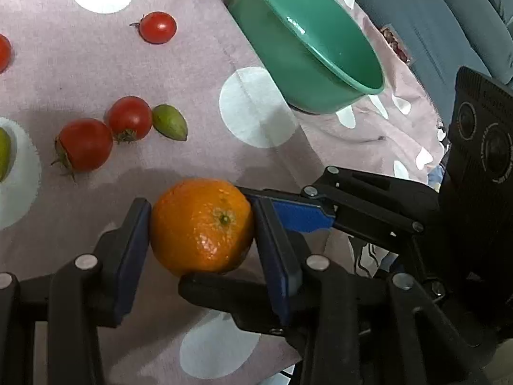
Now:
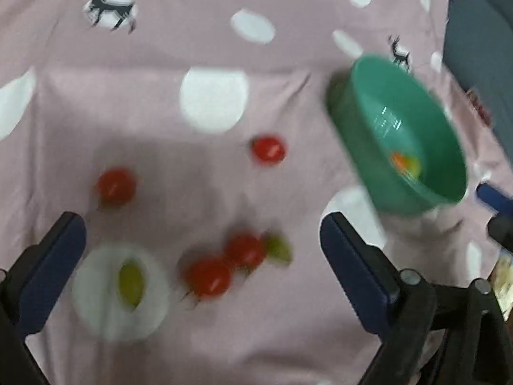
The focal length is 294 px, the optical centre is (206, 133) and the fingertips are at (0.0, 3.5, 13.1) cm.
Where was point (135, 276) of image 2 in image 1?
[1, 143]
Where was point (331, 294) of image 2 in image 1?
[235, 174]
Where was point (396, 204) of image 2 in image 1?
[305, 89]
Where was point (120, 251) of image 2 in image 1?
out of view
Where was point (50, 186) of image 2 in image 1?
out of view
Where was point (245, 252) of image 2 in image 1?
[128, 117]
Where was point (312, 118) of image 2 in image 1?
[207, 4]
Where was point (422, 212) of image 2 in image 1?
[336, 109]
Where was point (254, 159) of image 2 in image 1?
[144, 37]
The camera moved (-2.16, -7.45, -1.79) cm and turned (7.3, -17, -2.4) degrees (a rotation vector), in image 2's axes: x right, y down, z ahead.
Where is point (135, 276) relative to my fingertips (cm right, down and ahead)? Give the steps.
Same point in image 1: (1, 143)
Lens distortion: too large to triangulate
Estimated depth ≈ 17.0 cm
Right of the camera ≈ -4.6 cm
Down from the camera ≈ 9.2 cm
From the fingertips = (right, down, depth) − fingertips = (-4.6, 9.2, 17.0) − (0.0, 3.5, 13.1) = (-4.6, 5.7, 3.9) cm
If I closed now, would that point be between the fingertips? no
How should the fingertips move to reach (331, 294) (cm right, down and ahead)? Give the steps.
Same point in image 1: (235, 174)
Lens distortion: too large to triangulate
Estimated depth ≈ 19.9 cm
Right of the camera ≈ 10.3 cm
Down from the camera ≈ 13.2 cm
From the fingertips = (right, down, depth) − fingertips = (10.3, 13.2, 19.9) − (0.0, 3.5, 13.1) = (10.3, 9.7, 6.8) cm
If I closed now, would that point be between the fingertips? no
